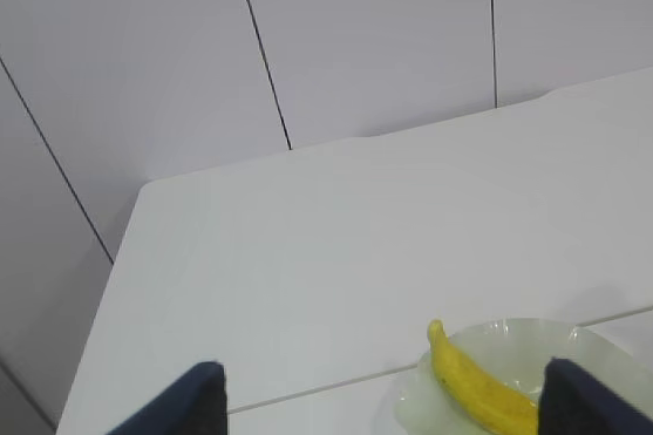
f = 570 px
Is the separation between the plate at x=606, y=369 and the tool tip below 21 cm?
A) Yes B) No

B

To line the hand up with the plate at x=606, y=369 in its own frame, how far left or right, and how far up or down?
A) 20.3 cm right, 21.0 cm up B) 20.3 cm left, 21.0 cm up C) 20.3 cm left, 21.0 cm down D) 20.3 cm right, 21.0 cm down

D

